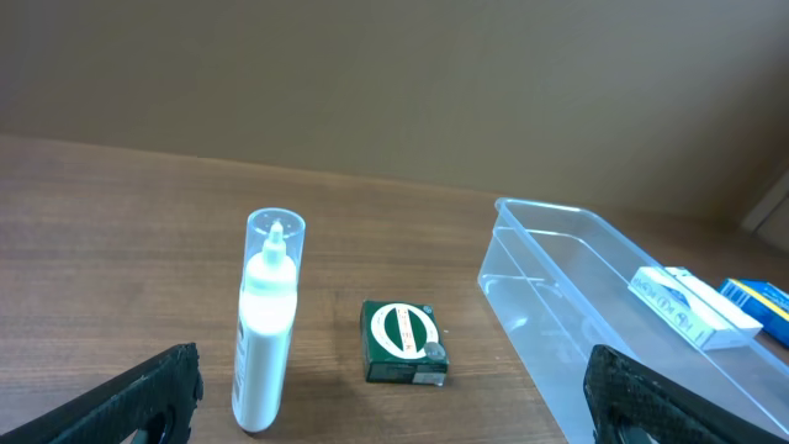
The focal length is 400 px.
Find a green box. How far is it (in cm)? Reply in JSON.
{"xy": [403, 353], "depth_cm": 30.2}
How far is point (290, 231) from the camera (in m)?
0.210
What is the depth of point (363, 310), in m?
0.337
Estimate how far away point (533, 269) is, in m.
0.345
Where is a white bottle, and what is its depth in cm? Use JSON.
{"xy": [275, 226], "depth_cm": 20.7}
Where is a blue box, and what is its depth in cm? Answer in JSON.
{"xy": [762, 301], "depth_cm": 51.1}
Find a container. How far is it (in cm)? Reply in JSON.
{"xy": [580, 307], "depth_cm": 27.7}
